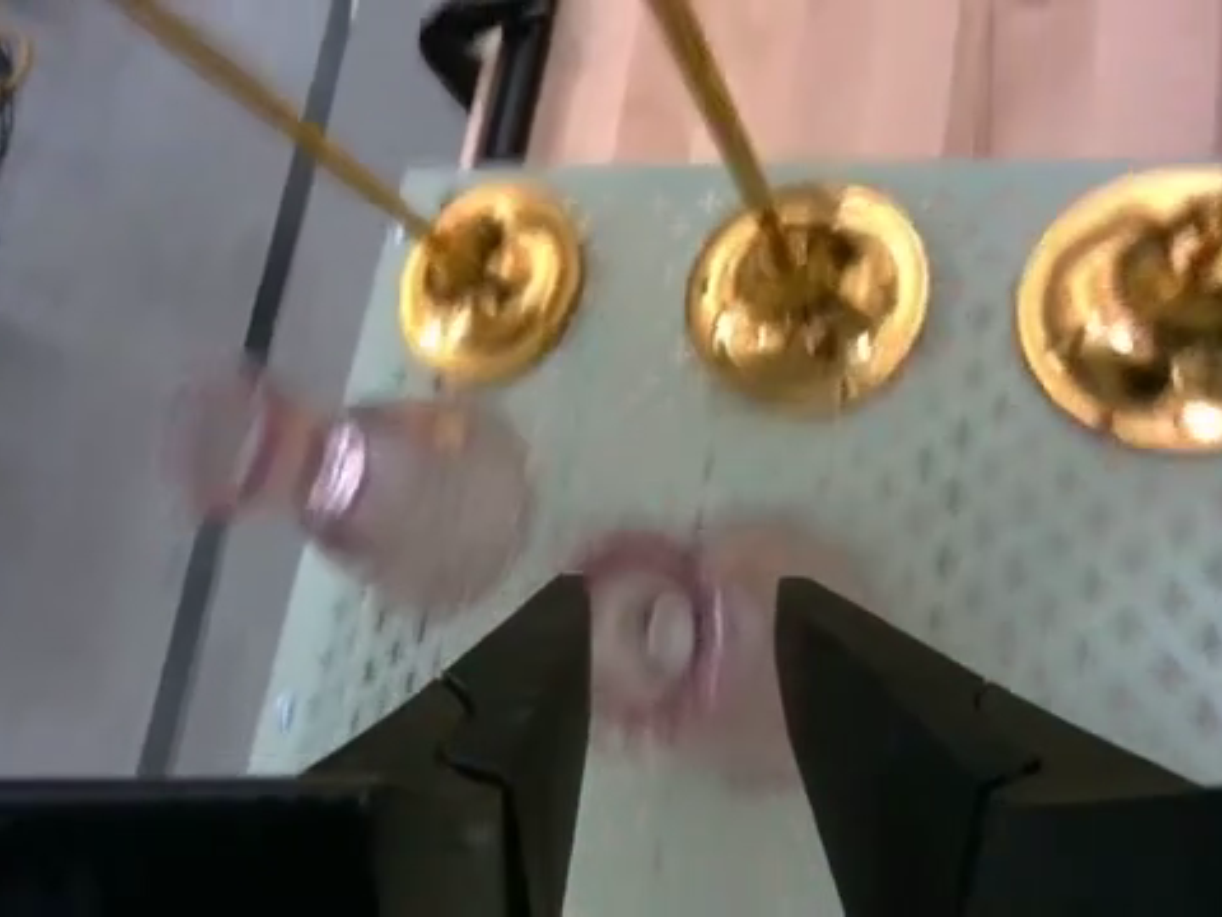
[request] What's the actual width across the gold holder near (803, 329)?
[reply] 0.062 m
